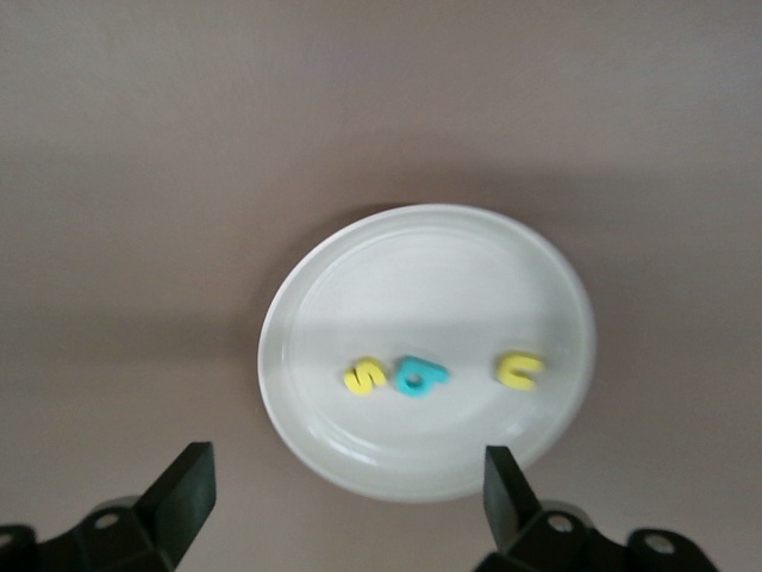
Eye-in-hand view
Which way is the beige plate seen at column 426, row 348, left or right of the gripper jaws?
right

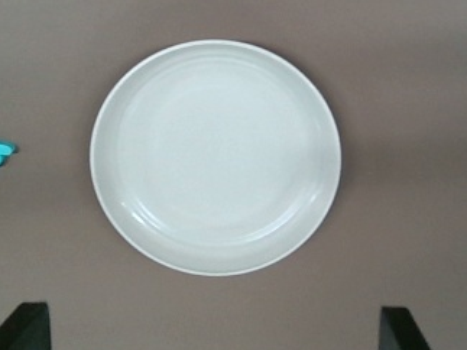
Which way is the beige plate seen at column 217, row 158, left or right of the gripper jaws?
left

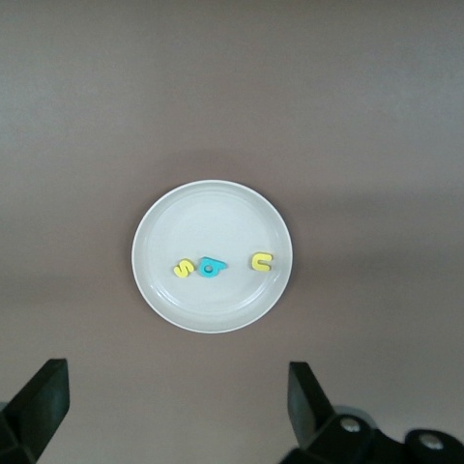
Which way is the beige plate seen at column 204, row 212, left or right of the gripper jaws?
right

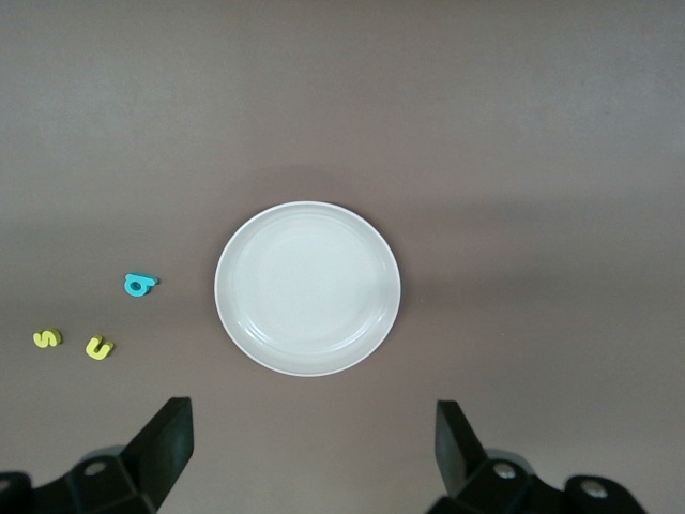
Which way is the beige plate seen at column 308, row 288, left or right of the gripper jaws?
left

